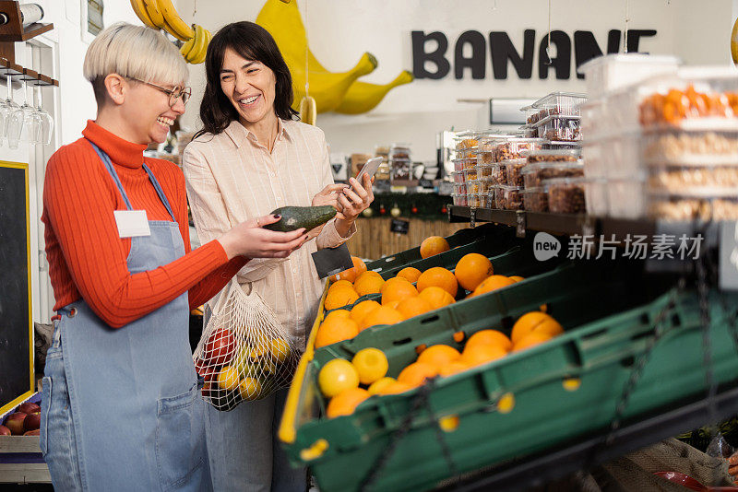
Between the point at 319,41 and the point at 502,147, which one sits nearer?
the point at 502,147

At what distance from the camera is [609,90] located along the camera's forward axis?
1044mm

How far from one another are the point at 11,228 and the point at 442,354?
123 inches

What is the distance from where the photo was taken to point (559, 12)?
721 centimetres

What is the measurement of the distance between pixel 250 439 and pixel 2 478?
1.40 metres

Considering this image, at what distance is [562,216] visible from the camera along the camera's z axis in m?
1.20

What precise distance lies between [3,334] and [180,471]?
2.29 m

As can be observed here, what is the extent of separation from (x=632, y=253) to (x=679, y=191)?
17cm

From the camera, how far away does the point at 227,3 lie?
7188 mm

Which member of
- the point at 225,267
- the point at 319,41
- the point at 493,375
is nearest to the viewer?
the point at 493,375

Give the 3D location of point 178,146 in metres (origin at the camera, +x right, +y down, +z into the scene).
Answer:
(-1.58, -0.82, 5.06)

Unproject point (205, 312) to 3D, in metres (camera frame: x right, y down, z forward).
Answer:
(-0.58, 0.24, 2.18)

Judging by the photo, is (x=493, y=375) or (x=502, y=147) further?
(x=502, y=147)

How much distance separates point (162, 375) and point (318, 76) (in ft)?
18.6

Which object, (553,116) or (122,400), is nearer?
(122,400)

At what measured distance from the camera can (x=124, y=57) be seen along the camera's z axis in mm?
1389

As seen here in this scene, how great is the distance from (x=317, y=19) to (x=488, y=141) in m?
5.68

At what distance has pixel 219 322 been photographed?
1.88 meters

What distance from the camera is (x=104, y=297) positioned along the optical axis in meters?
1.31

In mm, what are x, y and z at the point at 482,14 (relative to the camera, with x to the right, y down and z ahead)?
(1328, -2726, 7164)

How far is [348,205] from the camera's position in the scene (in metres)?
1.96

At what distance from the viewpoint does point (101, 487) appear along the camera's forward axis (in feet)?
4.68

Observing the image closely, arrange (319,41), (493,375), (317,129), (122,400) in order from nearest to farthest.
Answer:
(493,375)
(122,400)
(317,129)
(319,41)
